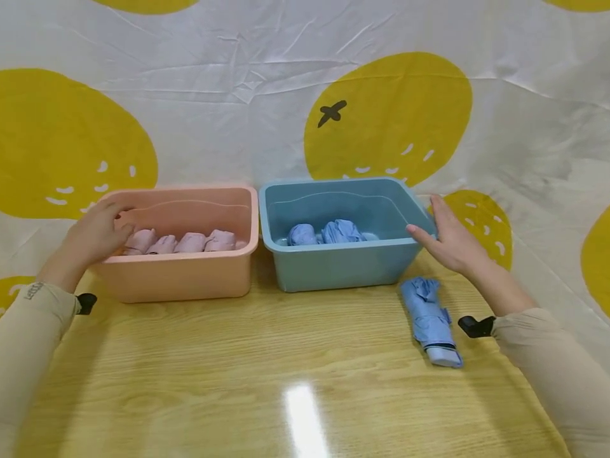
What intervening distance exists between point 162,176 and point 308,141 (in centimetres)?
31.3

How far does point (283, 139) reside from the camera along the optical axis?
1.883 ft

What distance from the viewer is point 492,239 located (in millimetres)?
709

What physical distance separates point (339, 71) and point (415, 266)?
1.535 ft

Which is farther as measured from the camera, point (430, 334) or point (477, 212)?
point (477, 212)

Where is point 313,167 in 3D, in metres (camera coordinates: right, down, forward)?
(0.016, -0.147, 0.638)

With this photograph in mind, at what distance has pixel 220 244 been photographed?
25.11 inches

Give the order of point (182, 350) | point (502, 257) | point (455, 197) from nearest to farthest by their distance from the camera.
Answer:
point (182, 350) → point (502, 257) → point (455, 197)

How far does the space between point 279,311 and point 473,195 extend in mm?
541

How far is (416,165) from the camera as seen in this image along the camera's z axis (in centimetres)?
68.3

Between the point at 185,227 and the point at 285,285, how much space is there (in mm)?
297

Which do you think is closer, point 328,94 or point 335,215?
point 328,94

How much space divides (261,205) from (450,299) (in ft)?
1.477

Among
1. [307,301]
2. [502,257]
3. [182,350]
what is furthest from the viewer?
[502,257]

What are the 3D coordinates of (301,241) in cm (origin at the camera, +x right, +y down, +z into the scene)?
(-0.9, 3.2, 69.1)

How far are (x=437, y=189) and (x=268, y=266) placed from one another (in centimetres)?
46.0

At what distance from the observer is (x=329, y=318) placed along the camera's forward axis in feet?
1.924

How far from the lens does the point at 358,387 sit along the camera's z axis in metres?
0.486

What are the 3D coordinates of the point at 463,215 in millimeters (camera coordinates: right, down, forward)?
(396, -39, 777)

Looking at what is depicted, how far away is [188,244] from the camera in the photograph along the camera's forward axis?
660mm

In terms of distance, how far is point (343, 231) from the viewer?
681 millimetres

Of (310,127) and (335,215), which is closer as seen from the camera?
(310,127)

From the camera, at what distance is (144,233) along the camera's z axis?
65.0cm
